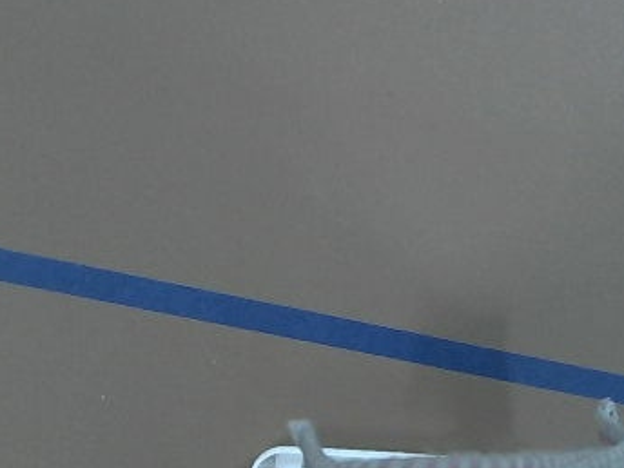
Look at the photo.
From this vantage point, how far off is the surface at (590, 243) in meters? Leave out the unit. Answer: 0.289
Say the depth of the surface at (341, 156). Report lengths in meters. Leave out the unit. Answer: 0.283
Tell me the distance from the viewpoint to the surface at (485, 262). Report lengths in meters. Leave out the unit. Answer: 0.285
From the surface at (341, 156), how far is the surface at (590, 243) in meters? Leave out the unit. Answer: 0.092
I want to know how far the surface at (142, 207) is from the camera. Report lengths in meters. Leave out the unit. Answer: 0.276
Camera-to-surface at (224, 106) range in meters? Leave out the unit. Answer: 0.280
